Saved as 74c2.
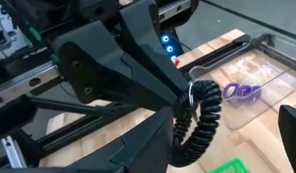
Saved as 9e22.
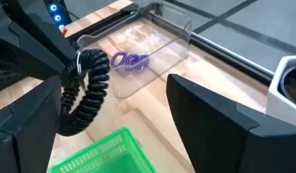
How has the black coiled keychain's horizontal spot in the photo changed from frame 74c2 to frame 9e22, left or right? left
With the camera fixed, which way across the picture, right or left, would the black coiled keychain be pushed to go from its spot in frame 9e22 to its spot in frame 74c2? right
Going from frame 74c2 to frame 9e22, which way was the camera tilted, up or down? down
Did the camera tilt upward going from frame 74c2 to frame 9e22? no
